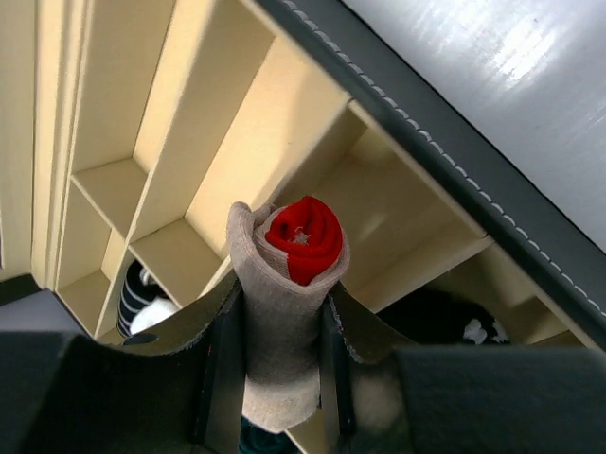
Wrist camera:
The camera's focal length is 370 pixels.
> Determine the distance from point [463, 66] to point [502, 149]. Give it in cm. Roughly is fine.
Roughly 3 cm in a straight line.
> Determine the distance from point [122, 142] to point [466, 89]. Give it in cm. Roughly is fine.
Roughly 21 cm in a straight line.
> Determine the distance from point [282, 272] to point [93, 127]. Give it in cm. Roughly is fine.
Roughly 17 cm in a straight line.
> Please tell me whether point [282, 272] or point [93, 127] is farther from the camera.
Point [93, 127] is further.
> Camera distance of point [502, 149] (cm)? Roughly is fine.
It's roughly 13 cm from the lens.
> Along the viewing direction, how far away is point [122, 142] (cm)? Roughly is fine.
I'd estimate 24 cm.
